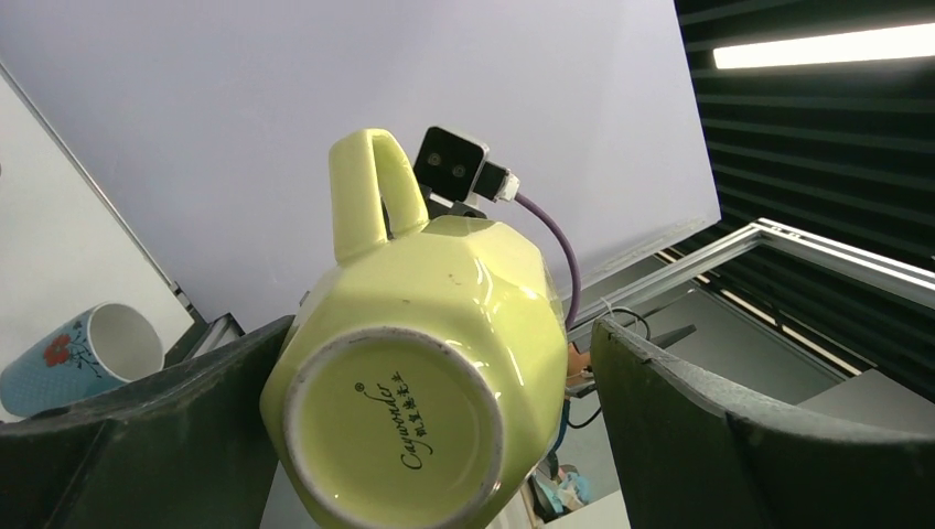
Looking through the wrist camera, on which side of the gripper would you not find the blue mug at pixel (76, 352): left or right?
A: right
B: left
A

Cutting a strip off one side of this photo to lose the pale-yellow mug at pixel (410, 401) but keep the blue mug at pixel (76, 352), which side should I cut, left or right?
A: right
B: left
A

